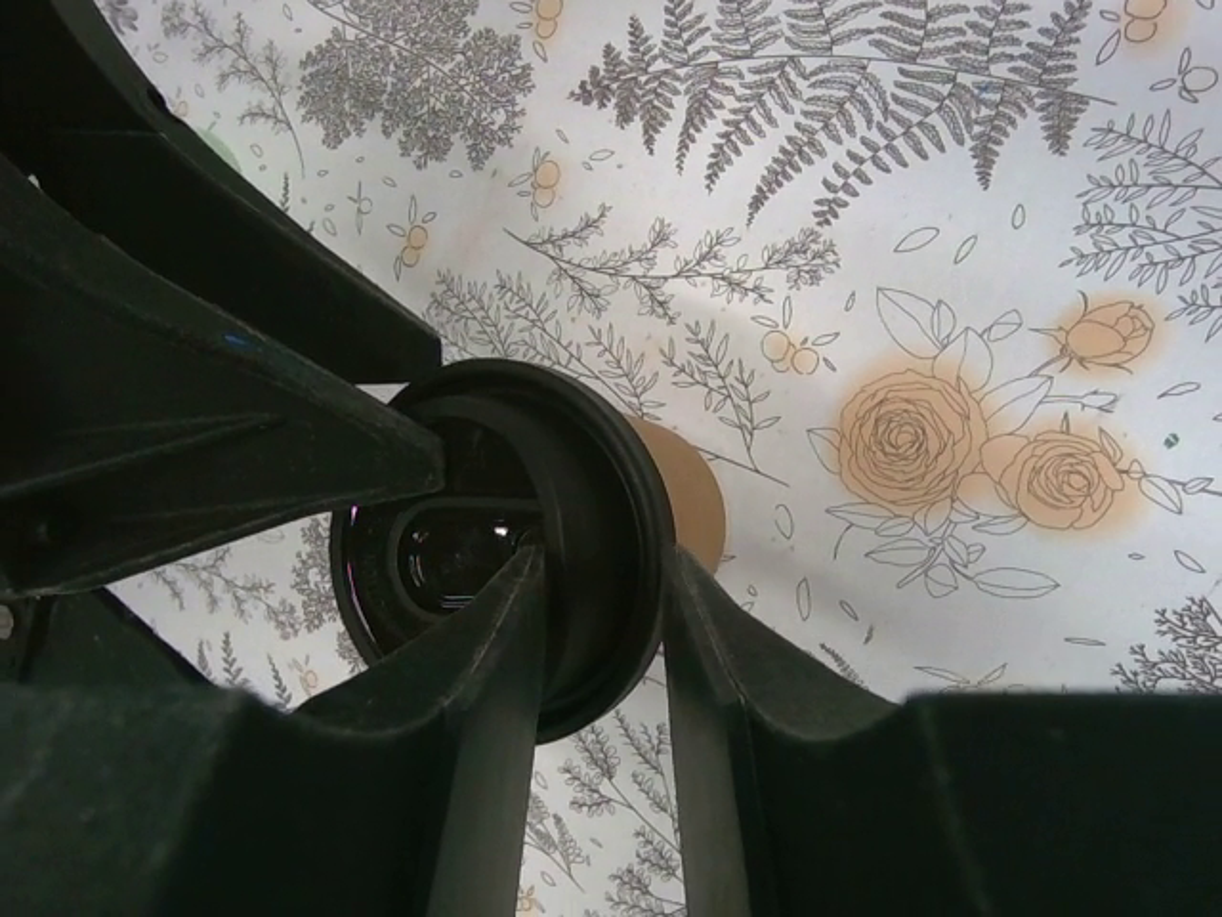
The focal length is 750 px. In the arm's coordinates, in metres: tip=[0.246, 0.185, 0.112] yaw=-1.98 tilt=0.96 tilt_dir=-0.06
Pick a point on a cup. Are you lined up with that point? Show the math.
Cup: pixel (692, 501)
Where the gripper would land if it went straight down: (604, 563)
Offset right in the image ≈ -0.015 m, ignoring height (the point only appears right of the landing spot because of the viewpoint)
Offset up in the image ≈ 0.009 m
Image right, in the arm's axes = (cos(yaw), sin(yaw)) = (cos(-1.98), sin(-1.98)) = (-0.398, -0.917)
Image up, in the arm's axes = (-sin(yaw), cos(yaw)) = (0.917, -0.398)
Move = offset right × image right + offset up × image up = -0.015 × (-0.398, -0.917) + 0.009 × (0.917, -0.398) = (0.014, 0.010) m
Target = tip + move = (0.246, 0.185) + (0.014, 0.010) = (0.260, 0.195) m
Distance to move = √(0.014² + 0.010²) = 0.017 m
Lined up (within 0.02 m)? 0.017 < 0.02, so yes
